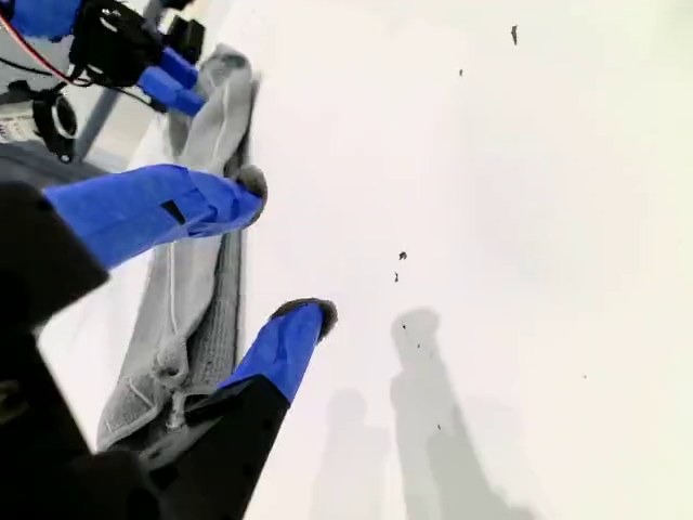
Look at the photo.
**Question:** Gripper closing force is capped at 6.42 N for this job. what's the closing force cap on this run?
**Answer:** The closing force is capped at 6.42 N.

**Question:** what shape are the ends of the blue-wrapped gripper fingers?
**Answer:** They're rounded at the tips.

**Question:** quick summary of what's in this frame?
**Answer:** A robot gripper with blue-wrapped fingers is over a white surface with a few dark specks, with bunched-up grey fabric at the left and another blue-tipped arm near the top left.

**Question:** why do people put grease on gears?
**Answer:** It cuts friction and wear between the teeth as they mesh.

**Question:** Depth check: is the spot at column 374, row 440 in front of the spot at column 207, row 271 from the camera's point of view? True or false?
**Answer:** true

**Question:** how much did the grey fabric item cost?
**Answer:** Can't tell from a photo.

